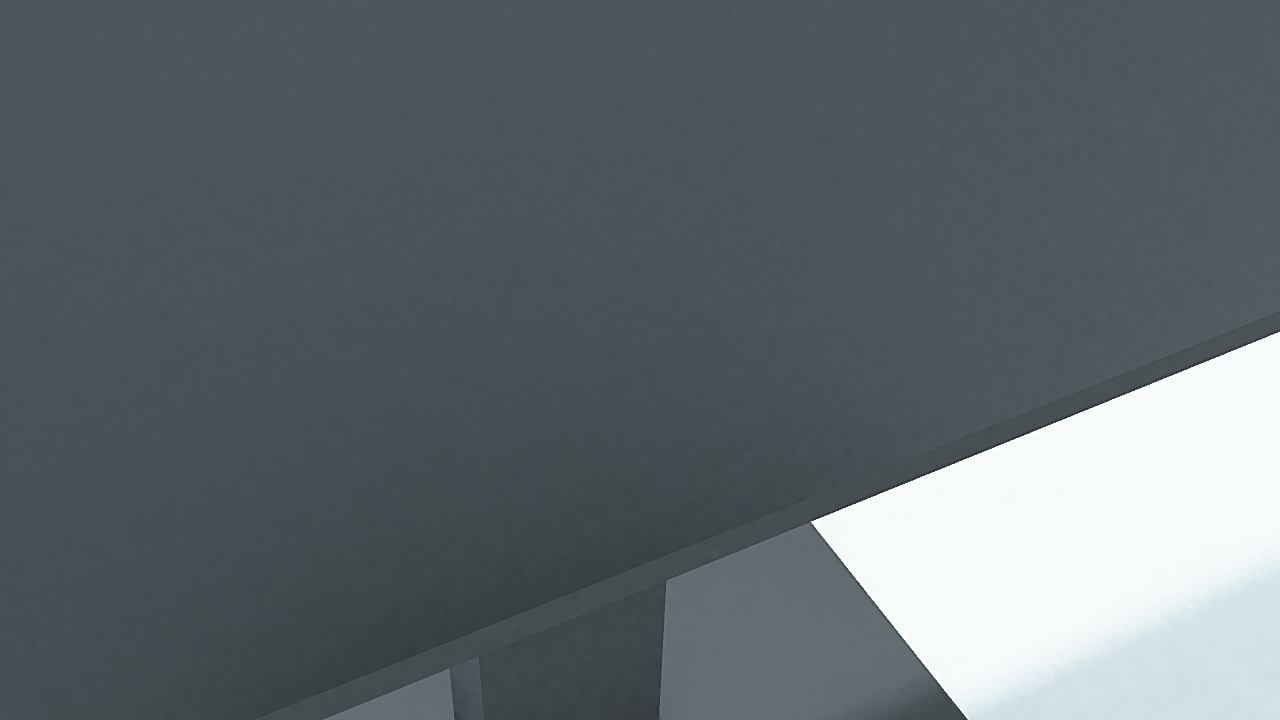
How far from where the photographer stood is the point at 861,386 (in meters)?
0.391

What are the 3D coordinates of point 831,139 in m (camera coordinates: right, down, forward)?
(0.040, -0.046, 0.329)

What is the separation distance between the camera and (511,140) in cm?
28.8

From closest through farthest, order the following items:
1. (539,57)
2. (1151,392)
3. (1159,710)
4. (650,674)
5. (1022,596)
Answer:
(539,57)
(650,674)
(1159,710)
(1022,596)
(1151,392)

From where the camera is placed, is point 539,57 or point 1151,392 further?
point 1151,392

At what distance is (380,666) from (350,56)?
0.538ft

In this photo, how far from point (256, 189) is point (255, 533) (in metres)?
0.084

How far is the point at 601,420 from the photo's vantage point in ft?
1.150

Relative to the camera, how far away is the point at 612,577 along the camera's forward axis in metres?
0.392

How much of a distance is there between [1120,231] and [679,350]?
0.430 ft

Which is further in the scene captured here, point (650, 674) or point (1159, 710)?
point (1159, 710)

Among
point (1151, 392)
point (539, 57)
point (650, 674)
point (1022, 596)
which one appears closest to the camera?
point (539, 57)

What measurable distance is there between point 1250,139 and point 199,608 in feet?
0.931

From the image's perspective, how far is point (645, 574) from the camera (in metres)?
0.398

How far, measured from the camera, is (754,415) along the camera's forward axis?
37.7 cm

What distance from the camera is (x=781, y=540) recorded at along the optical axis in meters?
0.516

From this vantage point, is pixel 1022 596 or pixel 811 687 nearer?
pixel 811 687

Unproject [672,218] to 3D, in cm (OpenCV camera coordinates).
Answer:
(0.7, -2.9, 32.1)

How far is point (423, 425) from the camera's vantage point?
32.4 centimetres

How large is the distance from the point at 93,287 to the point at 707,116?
0.120 meters

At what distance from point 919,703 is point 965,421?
98 mm

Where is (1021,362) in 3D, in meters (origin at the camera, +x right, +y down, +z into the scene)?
(0.102, 0.001, 0.419)

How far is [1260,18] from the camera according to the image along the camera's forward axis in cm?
37.4
